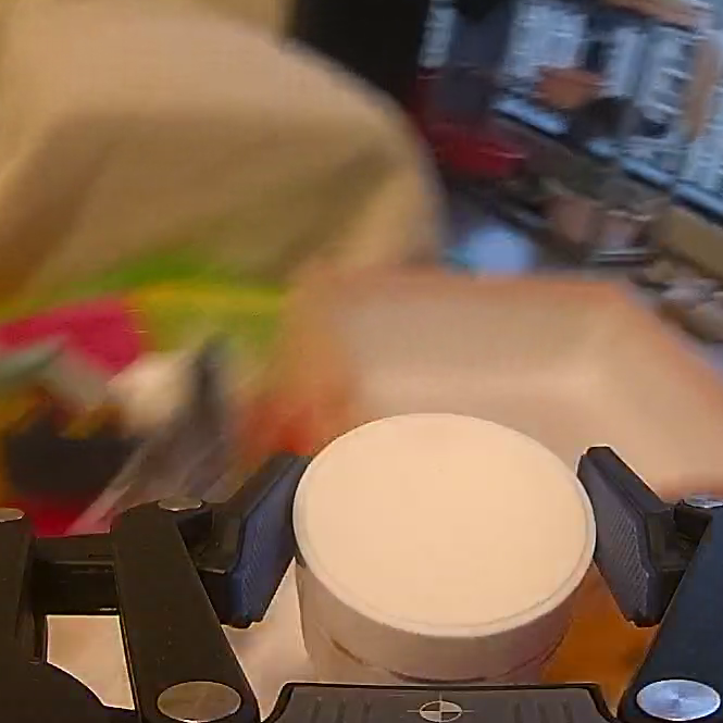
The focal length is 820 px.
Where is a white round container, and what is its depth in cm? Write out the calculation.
Pixel: (432, 574)
Endpoints: (298, 548), (593, 548)
Apparent size = 593 - 298 = 295 px
True size ≈ 4.2 cm
Depth = focal length · true size / apparent size = 820 · 4.2 / 295 = 11.7 cm
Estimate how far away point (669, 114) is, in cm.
244.5
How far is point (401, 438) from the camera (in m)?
0.133
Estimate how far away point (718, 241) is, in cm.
244.0
